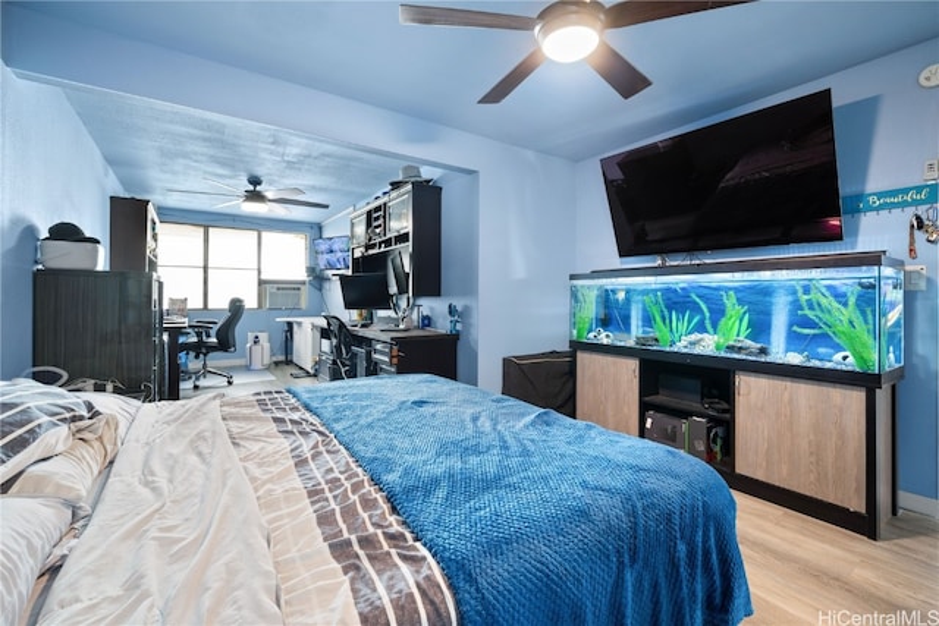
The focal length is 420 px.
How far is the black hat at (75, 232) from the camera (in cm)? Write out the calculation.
Opposite edges: (44, 238), (100, 242)
True size ≈ 31.2 cm
Apparent size = sqrt((100 - 44)^2 + (242 - 238)^2) = 56 px
Distance from the camera = focal length * true size / apparent size = 420 * 31.2 / 56 = 234.0 cm
